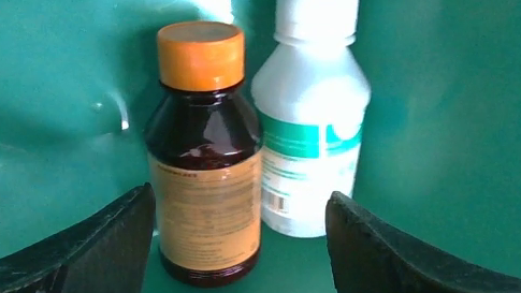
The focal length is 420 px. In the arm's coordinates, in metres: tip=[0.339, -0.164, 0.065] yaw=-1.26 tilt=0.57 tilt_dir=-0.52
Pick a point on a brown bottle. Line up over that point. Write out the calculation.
Brown bottle: at (204, 167)
Spot straight below the gripper: (235, 197)
Error right in the picture ≈ -0.010 m
Error up in the picture ≈ 0.014 m
Picture right, in the arm's axes = (cos(yaw), sin(yaw)) = (cos(-1.26), sin(-1.26)) = (0.306, -0.952)
Picture up, in the arm's axes = (-sin(yaw), cos(yaw)) = (0.952, 0.306)
Move = error right × picture right + error up × picture up = -0.010 × (0.306, -0.952) + 0.014 × (0.952, 0.306) = (0.010, 0.014) m
Target = tip + move = (0.339, -0.164) + (0.010, 0.014) = (0.349, -0.150) m
Length of the move = √(0.010² + 0.014²) = 0.017 m
Already lined up (within 0.02 m)? 0.017 < 0.02, so yes
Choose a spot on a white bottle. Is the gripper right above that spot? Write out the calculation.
White bottle: at (312, 117)
Spot straight below the gripper: (235, 197)
Error right in the picture ≈ 0.030 m
Error up in the picture ≈ 0.025 m
Picture right, in the arm's axes = (cos(yaw), sin(yaw)) = (cos(-1.26), sin(-1.26)) = (0.306, -0.952)
Picture up, in the arm's axes = (-sin(yaw), cos(yaw)) = (0.952, 0.306)
Move = error right × picture right + error up × picture up = 0.030 × (0.306, -0.952) + 0.025 × (0.952, 0.306) = (0.033, -0.021) m
Target = tip + move = (0.339, -0.164) + (0.033, -0.021) = (0.372, -0.185) m
Length of the move = √(0.033² + (-0.021)²) = 0.039 m
Lined up (within 0.02 m)? 0.039 ≥ 0.02, so no
